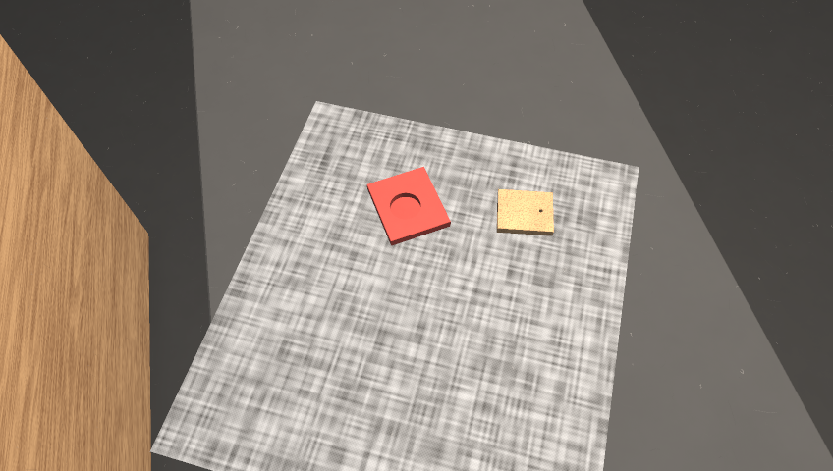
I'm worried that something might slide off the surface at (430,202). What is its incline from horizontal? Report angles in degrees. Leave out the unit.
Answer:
0
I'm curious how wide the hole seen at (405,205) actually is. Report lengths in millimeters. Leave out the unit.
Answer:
35
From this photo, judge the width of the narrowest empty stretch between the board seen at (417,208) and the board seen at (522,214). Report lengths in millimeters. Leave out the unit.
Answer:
50
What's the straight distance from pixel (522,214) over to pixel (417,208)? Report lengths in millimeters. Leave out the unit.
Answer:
114
